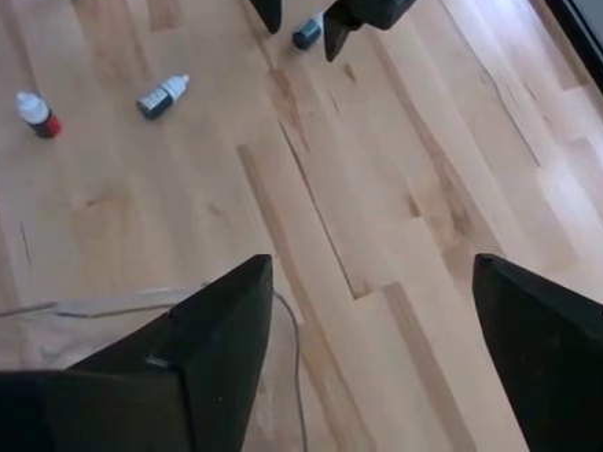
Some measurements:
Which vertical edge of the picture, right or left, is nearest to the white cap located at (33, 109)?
left
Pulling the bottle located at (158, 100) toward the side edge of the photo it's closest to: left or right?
left
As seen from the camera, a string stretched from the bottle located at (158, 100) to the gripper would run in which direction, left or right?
right
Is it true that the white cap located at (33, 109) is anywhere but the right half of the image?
yes
